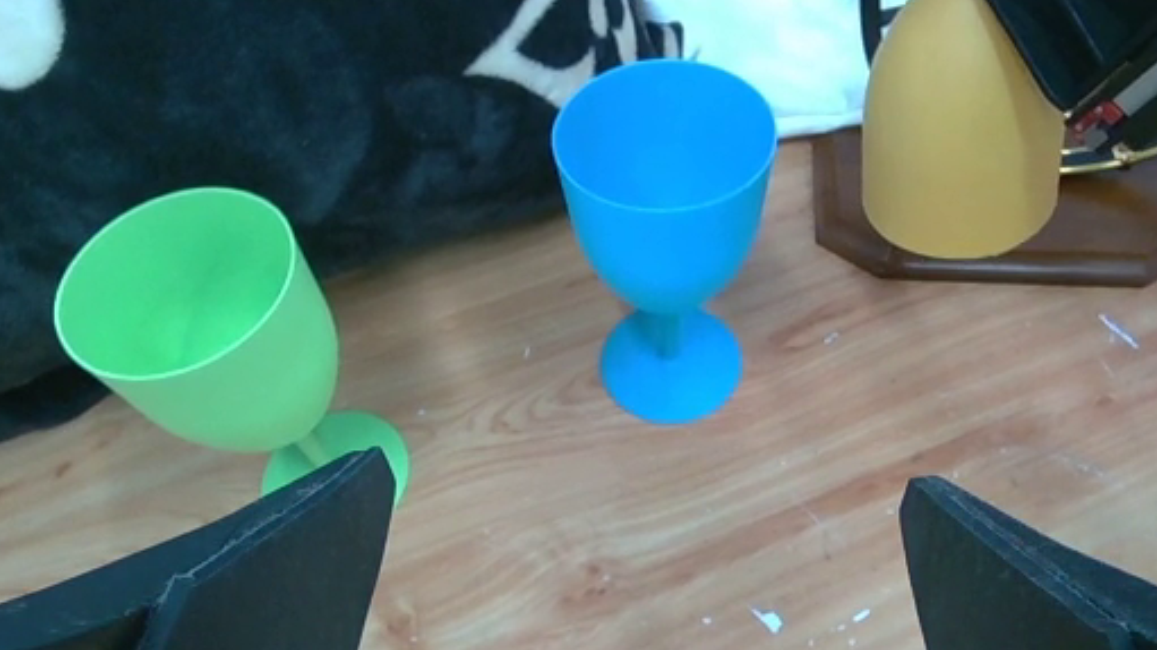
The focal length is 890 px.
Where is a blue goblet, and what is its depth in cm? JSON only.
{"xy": [666, 143], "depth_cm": 37.9}
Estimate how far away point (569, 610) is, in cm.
40.8
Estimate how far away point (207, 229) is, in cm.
33.9
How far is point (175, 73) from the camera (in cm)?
33.5
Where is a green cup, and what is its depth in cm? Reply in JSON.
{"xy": [193, 306], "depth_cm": 36.0}
